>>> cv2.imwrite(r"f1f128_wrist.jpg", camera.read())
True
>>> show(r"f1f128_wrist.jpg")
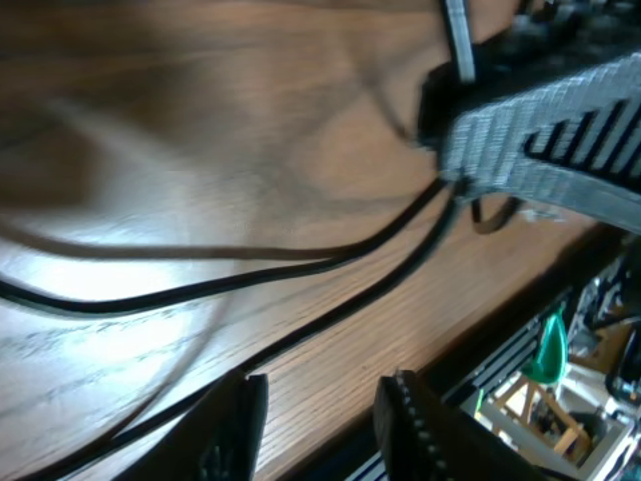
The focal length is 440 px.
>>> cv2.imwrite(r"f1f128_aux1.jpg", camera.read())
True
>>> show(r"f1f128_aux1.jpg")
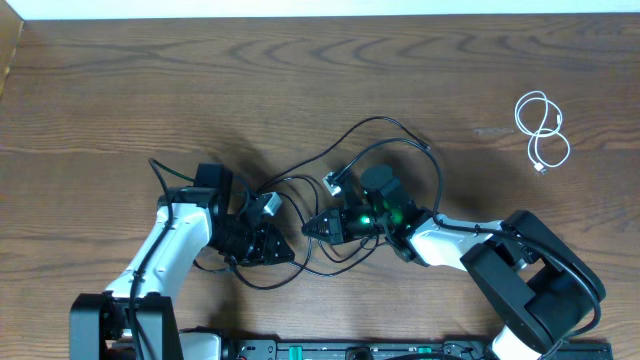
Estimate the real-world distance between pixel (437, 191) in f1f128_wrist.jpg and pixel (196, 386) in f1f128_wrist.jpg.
approx 13.5 cm
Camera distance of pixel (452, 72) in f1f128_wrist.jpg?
The camera is 8.0 cm from pixel (452, 72) in f1f128_wrist.jpg.
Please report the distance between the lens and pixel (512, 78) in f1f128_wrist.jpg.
7.5 cm or so.
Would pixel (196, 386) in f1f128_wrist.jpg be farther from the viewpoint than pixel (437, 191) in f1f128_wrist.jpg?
nope
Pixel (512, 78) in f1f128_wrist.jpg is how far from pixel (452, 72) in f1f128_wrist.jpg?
Close to 1.1 cm.
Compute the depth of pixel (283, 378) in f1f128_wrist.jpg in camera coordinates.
The camera is 18.9 cm from pixel (283, 378) in f1f128_wrist.jpg.
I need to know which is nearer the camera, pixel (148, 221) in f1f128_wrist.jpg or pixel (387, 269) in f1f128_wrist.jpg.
Pixel (148, 221) in f1f128_wrist.jpg is in front.
